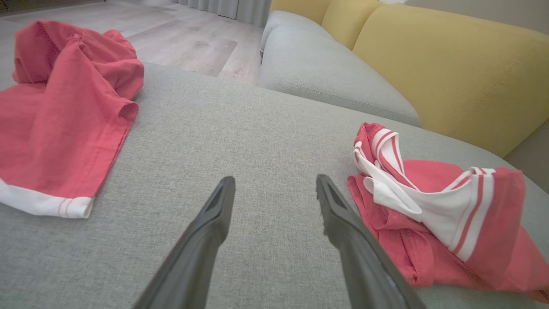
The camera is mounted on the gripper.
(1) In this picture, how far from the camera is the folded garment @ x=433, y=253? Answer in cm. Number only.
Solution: 19.1
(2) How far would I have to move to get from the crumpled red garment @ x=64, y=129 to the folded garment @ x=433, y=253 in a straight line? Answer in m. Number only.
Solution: 0.356
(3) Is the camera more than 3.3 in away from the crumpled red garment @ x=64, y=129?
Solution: yes
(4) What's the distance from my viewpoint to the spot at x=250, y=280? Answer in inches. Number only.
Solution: 6.2
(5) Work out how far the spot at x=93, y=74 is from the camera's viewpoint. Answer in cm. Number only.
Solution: 21.6
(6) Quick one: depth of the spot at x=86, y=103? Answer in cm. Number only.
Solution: 20.8
